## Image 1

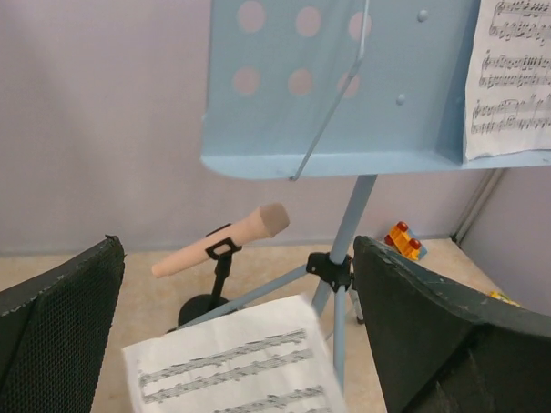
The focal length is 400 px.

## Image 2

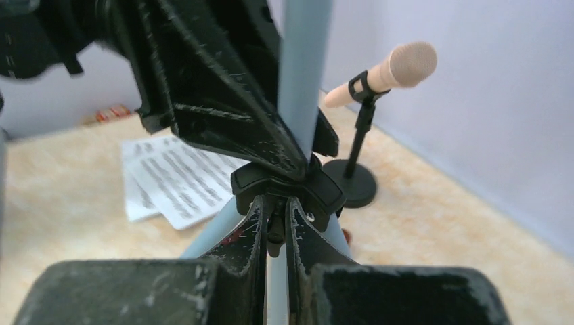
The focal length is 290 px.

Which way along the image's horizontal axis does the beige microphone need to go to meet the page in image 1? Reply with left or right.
Right.
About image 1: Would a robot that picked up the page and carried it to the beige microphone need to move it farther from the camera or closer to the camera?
Farther.
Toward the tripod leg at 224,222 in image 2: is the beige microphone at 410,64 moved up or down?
Down.
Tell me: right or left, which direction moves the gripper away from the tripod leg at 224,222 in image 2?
Right.
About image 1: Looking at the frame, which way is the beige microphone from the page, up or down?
Down.
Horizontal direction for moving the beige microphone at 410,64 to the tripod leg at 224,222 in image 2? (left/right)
Left.
